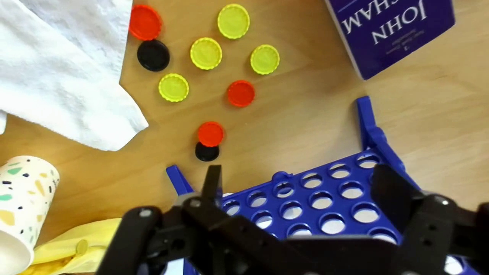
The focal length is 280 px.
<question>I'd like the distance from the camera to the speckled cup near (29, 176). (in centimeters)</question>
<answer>Estimated at 31.7 centimeters.</answer>
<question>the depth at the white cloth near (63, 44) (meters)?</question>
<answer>The depth is 0.259 meters.</answer>
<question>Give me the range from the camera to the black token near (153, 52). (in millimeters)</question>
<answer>Roughly 284 millimeters.</answer>
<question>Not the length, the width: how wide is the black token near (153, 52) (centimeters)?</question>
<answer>3.2 centimeters or so.</answer>
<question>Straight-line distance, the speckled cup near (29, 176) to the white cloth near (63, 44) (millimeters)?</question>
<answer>~161 millimeters</answer>
